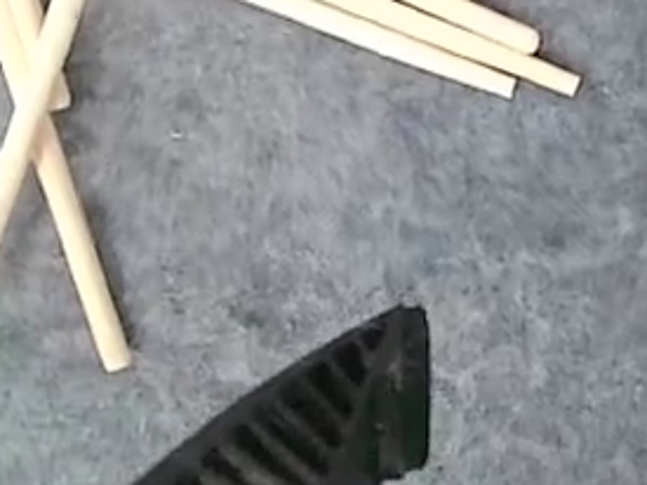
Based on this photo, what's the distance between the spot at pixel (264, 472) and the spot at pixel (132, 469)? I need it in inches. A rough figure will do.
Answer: About 6in
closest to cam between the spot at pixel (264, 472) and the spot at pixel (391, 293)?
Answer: The spot at pixel (264, 472)
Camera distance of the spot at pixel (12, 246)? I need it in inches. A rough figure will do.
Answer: About 10in
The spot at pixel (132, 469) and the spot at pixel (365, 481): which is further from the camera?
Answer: The spot at pixel (132, 469)
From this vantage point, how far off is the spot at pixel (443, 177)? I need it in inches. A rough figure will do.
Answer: About 9in
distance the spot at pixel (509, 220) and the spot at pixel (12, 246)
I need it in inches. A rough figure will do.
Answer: About 4in
